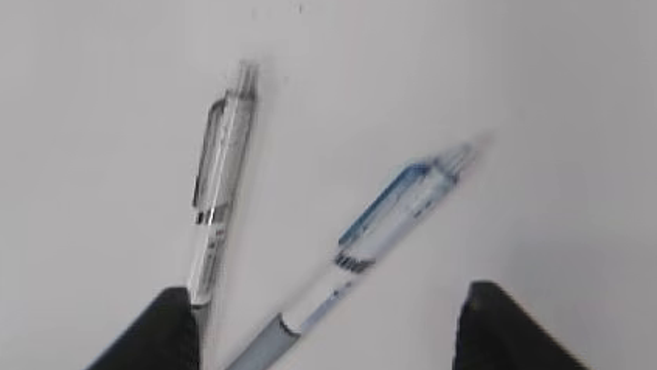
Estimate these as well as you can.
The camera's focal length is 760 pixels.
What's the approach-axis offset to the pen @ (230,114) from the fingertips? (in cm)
About 15.1 centimetres, forward only.

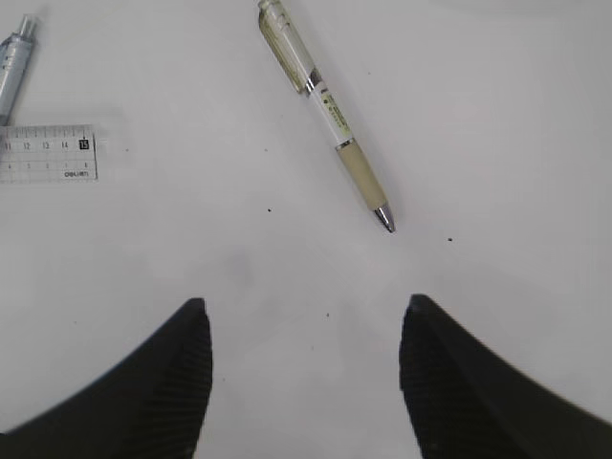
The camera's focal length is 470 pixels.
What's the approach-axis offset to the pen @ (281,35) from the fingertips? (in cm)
About 15.3 centimetres, forward only.

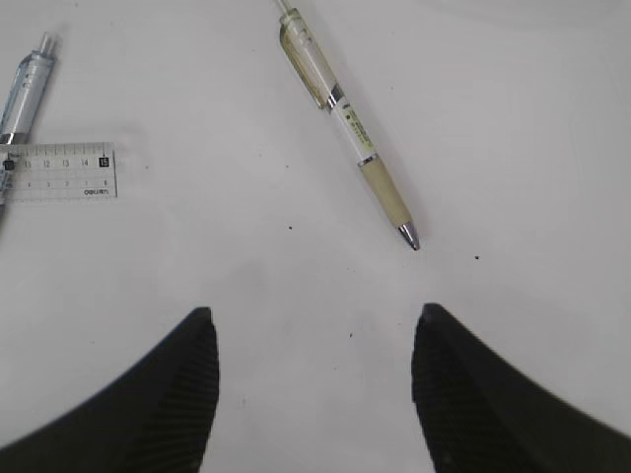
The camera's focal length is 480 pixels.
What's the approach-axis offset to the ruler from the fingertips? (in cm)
About 14.2 centimetres, forward only.

